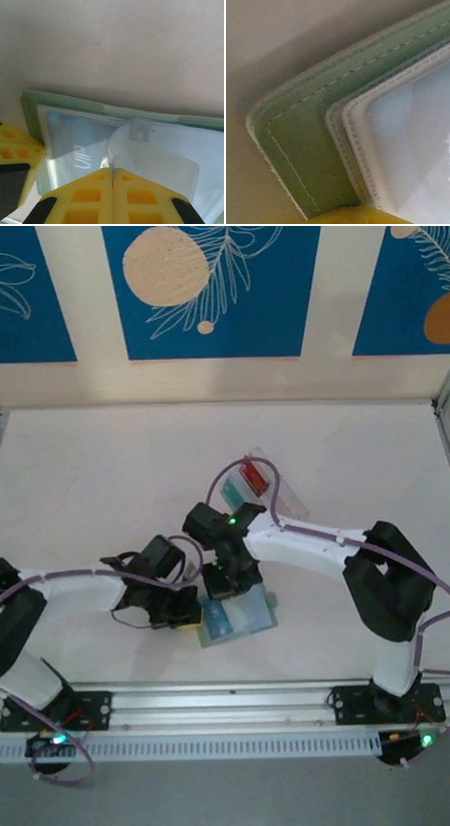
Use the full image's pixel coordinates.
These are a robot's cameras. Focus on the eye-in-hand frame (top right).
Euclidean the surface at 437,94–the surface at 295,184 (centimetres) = 4.0
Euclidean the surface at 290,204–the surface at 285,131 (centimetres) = 2.2
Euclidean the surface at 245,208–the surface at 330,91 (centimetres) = 3.2
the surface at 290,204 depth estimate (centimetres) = 8.0
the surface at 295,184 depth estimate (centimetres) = 7.5
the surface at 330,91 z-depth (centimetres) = 6.7
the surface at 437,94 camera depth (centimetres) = 7.9
